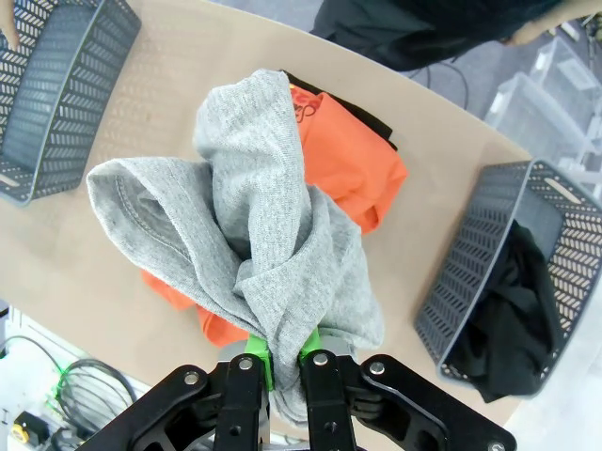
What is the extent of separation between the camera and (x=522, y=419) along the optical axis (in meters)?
1.320

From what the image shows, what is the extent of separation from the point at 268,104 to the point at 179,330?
0.448 meters

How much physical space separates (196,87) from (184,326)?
0.345m

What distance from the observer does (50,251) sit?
455mm

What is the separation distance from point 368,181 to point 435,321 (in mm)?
216

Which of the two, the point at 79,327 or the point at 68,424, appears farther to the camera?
the point at 68,424

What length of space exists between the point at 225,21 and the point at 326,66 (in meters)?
0.158

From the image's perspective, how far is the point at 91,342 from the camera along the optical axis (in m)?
0.484

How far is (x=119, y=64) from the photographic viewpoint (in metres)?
0.401

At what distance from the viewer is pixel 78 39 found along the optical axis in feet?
1.287

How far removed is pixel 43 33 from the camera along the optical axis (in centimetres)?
38.2

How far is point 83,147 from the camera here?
40.9cm

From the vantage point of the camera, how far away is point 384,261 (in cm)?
47.4

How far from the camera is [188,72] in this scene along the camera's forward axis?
418 mm

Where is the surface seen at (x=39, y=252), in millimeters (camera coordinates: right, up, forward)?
(-438, -34, 454)

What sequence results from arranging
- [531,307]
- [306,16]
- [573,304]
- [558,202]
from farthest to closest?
[306,16]
[558,202]
[573,304]
[531,307]

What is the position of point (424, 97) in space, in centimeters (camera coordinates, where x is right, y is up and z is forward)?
(17.2, 18.9, 43.4)

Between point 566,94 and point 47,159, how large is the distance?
2043 mm

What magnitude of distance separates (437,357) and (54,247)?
588mm

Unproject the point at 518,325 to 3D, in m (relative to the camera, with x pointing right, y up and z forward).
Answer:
(0.251, -0.108, 0.331)

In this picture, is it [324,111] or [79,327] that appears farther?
[79,327]

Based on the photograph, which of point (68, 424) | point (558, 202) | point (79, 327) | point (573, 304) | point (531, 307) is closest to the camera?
point (531, 307)

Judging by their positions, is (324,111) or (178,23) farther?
(178,23)
